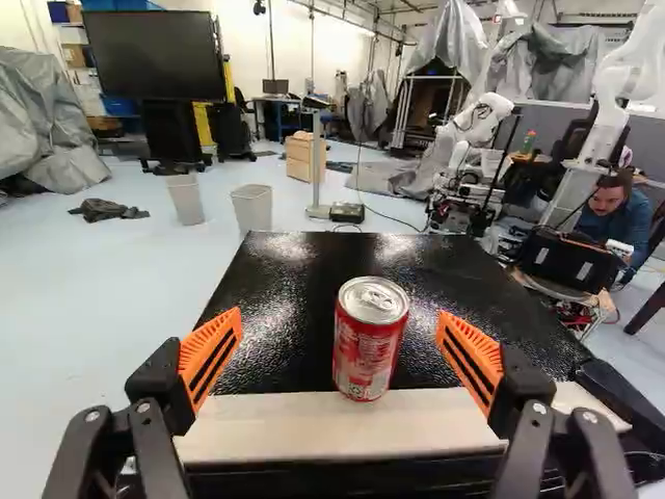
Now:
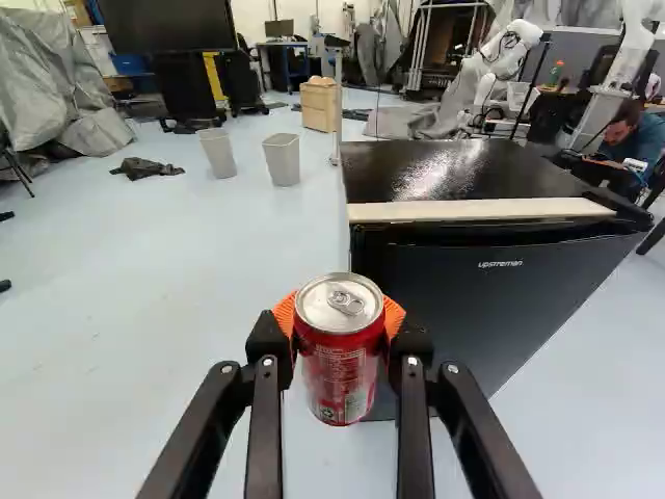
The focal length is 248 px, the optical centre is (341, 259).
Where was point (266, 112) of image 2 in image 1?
[253, 159]
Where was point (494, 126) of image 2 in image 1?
[468, 190]
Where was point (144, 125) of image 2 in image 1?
[125, 164]
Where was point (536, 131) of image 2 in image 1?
[511, 195]
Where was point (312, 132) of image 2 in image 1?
[294, 181]
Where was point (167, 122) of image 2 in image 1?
[149, 162]
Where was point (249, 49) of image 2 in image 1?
[246, 102]
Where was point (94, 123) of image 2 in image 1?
[66, 160]
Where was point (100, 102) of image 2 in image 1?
[77, 140]
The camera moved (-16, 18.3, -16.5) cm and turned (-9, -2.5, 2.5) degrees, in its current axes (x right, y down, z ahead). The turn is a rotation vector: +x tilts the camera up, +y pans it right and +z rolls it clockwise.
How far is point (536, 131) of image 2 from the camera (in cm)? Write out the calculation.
Same point in image 1: (511, 195)
Lens distortion: small
Corrected for the turn = (511, 195) rotated by (9, 2.5, -2.5) degrees = (534, 140)
Disparity in y = 140 − 131 = 9 px, too small to triangulate
Depth ≈ 240.3 cm
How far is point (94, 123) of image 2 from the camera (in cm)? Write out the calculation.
Same point in image 1: (66, 160)
Lens distortion: too large to triangulate
Depth ≈ 290.1 cm
